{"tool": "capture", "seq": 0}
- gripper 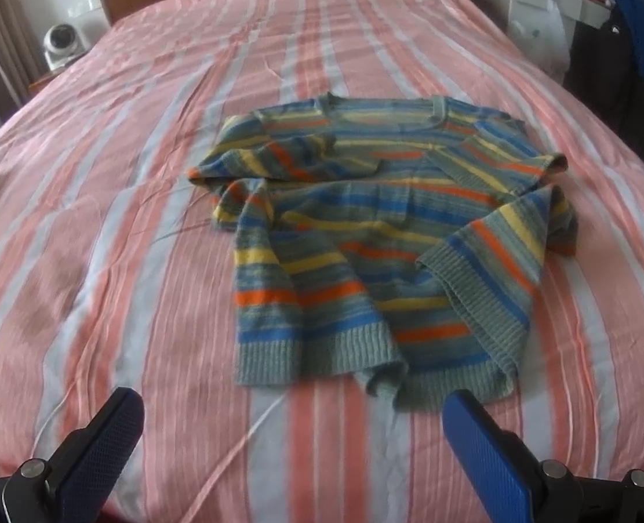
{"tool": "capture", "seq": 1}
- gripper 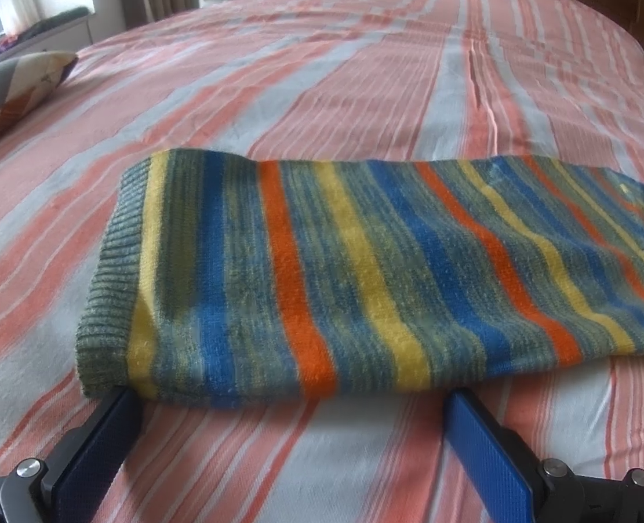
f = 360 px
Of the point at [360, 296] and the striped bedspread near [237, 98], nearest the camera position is the point at [360, 296].
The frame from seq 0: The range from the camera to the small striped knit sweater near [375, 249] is 29.0 centimetres.
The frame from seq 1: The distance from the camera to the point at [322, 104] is 22.7 centimetres.
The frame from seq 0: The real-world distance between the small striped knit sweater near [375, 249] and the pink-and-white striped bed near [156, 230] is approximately 21.7 centimetres.
